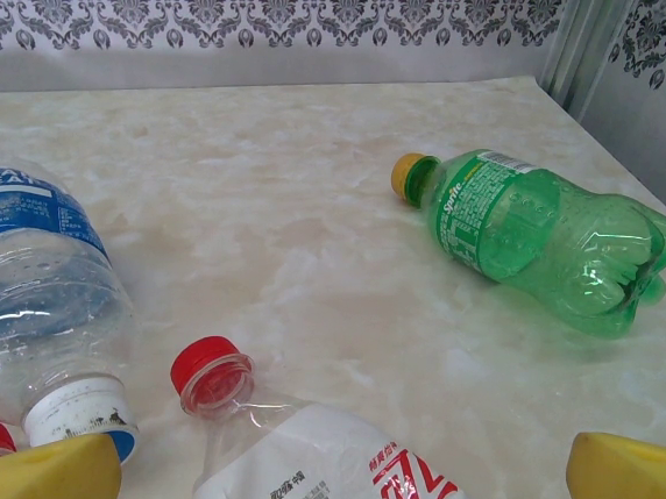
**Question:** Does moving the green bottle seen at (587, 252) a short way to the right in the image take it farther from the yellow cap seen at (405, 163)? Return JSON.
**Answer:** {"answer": "yes"}

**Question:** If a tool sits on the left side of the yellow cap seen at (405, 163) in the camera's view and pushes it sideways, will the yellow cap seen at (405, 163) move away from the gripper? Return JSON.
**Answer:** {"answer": "yes"}

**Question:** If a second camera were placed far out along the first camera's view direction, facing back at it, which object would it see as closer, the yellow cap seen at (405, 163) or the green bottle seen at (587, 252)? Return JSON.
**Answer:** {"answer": "the yellow cap"}

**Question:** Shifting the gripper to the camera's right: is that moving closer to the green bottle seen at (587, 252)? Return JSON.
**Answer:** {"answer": "yes"}

